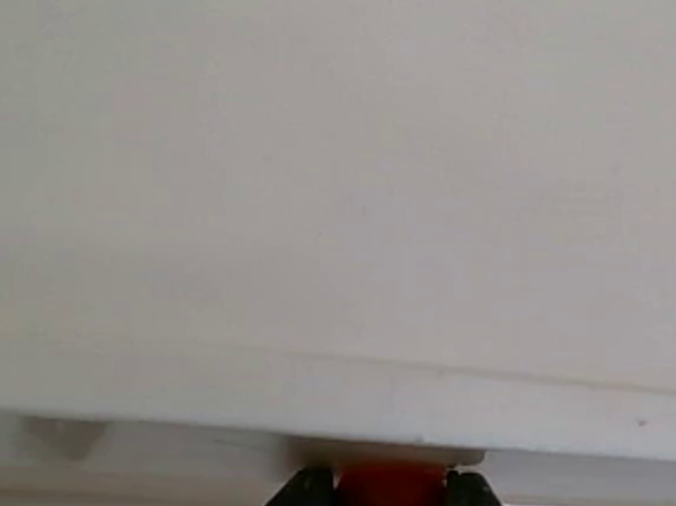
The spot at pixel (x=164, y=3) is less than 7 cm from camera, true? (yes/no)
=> no
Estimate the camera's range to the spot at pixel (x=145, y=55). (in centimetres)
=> 11.8 cm
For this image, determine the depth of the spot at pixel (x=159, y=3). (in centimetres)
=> 12.2 cm
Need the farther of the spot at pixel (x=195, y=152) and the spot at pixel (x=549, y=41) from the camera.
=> the spot at pixel (x=549, y=41)
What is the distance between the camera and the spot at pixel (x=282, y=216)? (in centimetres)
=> 11.5 cm
